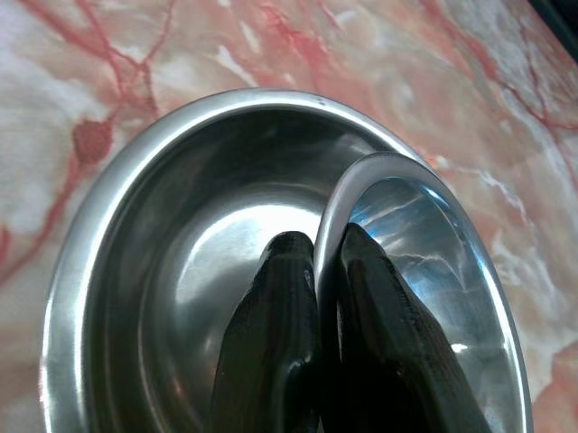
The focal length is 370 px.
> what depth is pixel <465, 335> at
16.1 cm
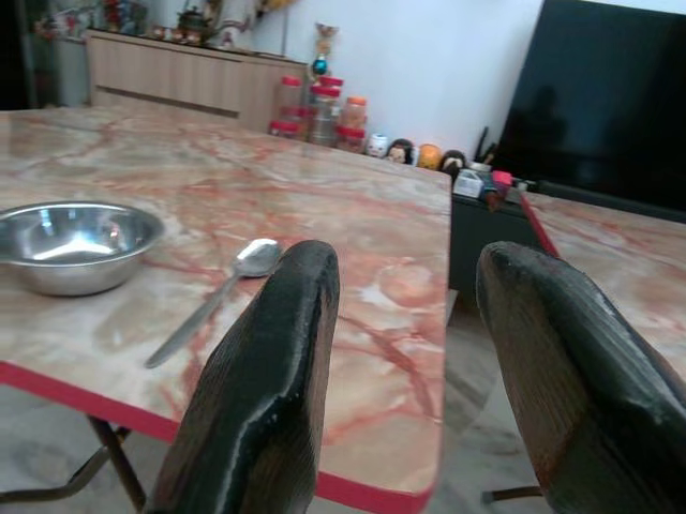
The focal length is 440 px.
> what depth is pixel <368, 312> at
36.3 cm
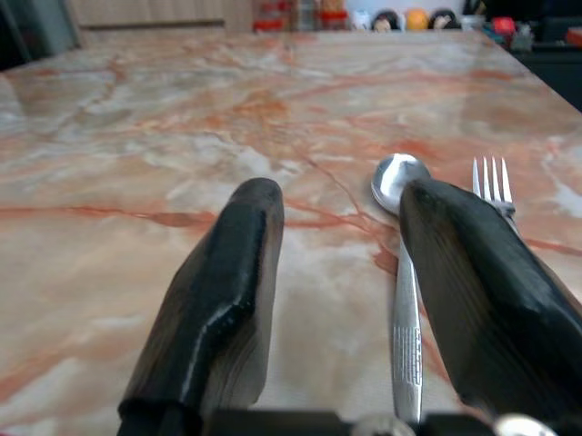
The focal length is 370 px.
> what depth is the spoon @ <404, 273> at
18.5 cm
